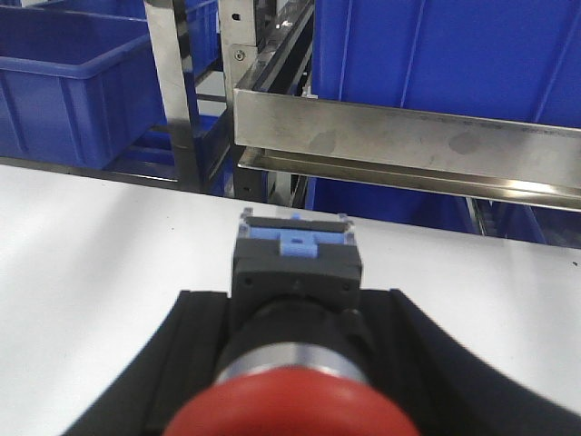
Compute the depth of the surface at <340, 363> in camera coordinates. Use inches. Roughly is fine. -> 3 in.
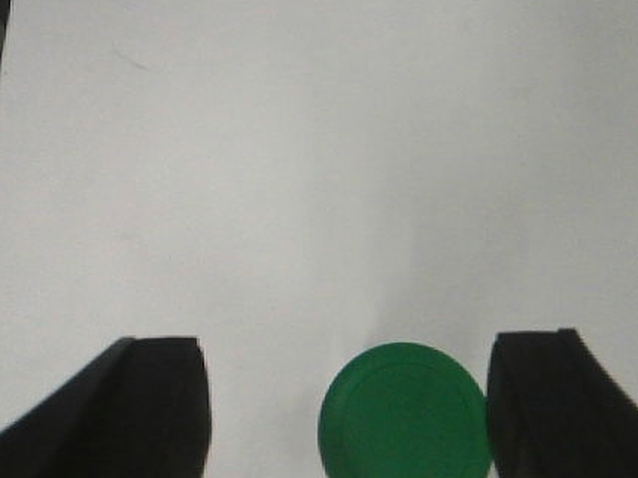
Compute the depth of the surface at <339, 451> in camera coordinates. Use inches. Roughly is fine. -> 6 in.
